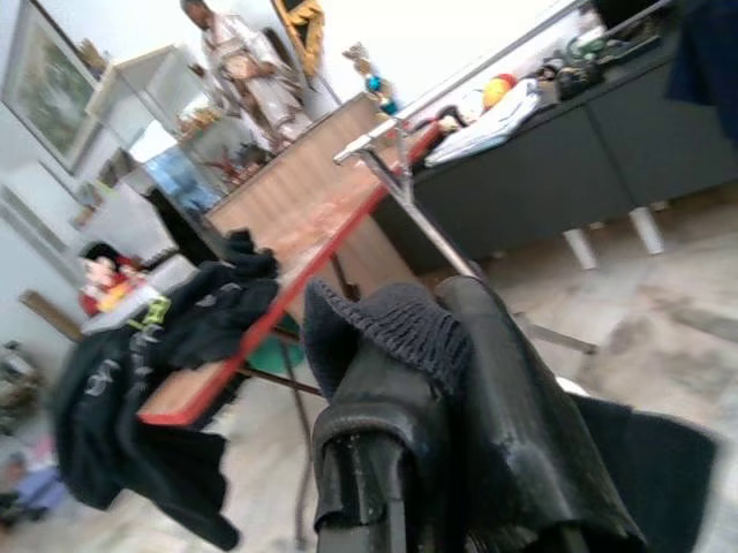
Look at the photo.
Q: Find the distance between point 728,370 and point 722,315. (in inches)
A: Roughly 7.0 in.
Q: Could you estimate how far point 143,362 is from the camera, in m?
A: It's about 0.721 m away.
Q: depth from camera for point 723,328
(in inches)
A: Depth: 41.5 in.
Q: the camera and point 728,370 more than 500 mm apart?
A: yes
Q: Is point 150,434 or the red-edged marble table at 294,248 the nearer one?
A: It's point 150,434.
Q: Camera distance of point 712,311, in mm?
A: About 1112 mm from the camera.
